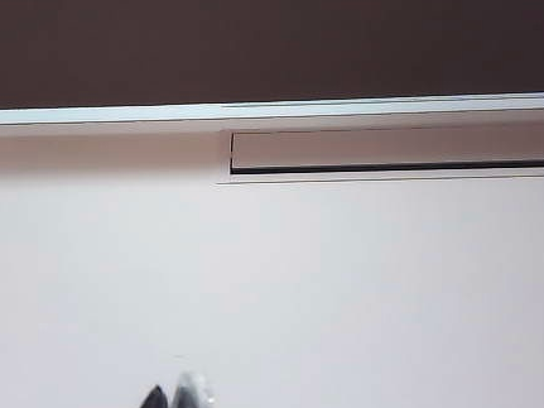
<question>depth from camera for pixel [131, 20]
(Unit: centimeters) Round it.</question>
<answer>55 cm</answer>
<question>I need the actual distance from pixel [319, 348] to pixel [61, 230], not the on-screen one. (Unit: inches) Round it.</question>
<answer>9 in</answer>
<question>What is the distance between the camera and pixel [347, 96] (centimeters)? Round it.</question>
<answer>61 cm</answer>
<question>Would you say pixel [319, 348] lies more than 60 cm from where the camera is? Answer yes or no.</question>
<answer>no</answer>
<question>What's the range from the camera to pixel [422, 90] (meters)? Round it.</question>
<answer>0.61 m</answer>
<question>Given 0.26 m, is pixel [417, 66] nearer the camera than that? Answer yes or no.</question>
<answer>no</answer>
